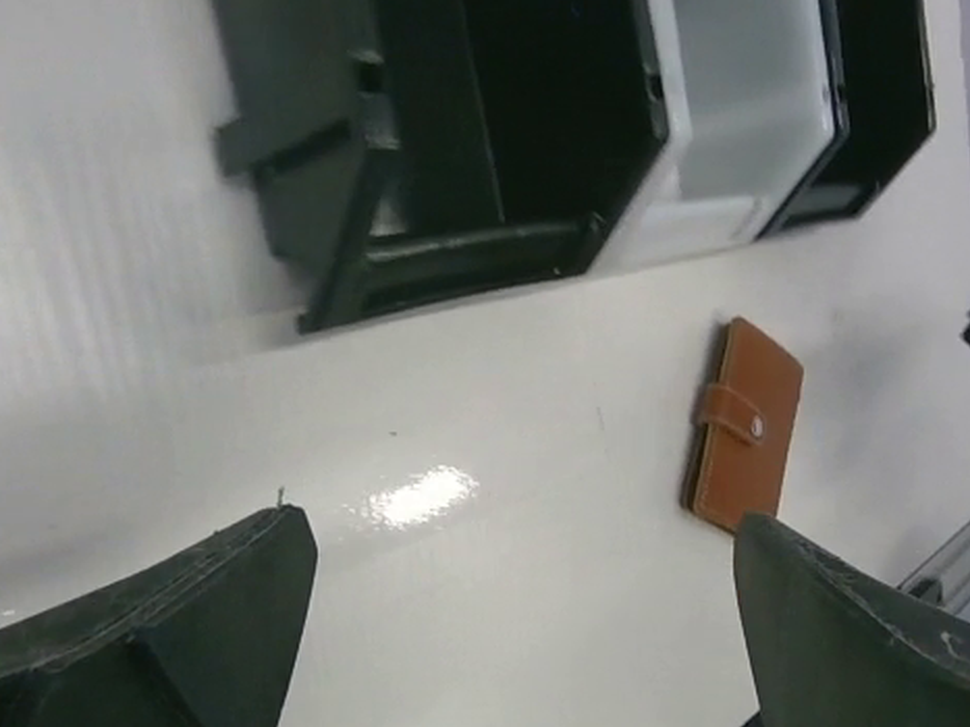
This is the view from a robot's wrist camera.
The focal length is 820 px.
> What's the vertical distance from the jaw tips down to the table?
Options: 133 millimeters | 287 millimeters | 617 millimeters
133 millimeters
